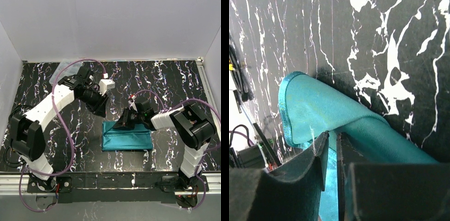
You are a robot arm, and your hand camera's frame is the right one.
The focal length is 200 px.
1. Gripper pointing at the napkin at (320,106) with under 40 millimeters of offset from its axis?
Yes
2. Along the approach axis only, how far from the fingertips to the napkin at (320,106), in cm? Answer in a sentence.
Ignoring sideways offset, the napkin at (320,106) is ahead of the fingertips along the tool axis by 1.0 centimeters.
